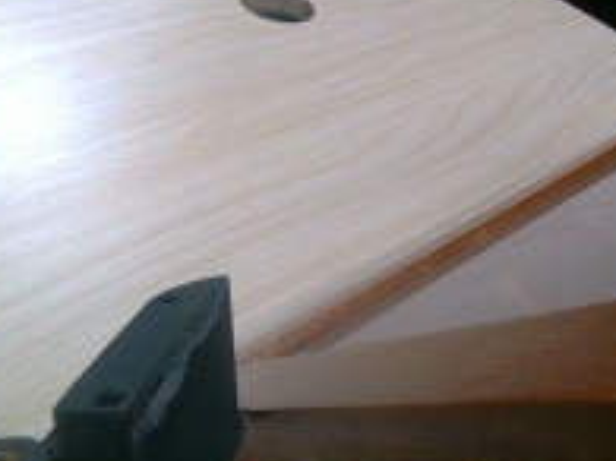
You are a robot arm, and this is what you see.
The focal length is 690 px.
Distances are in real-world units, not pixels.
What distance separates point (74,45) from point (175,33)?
58 millimeters
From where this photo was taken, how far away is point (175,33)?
418 millimeters
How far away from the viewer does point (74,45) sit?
389 millimeters
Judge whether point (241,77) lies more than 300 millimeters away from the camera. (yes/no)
Yes
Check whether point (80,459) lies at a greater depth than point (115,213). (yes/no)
No
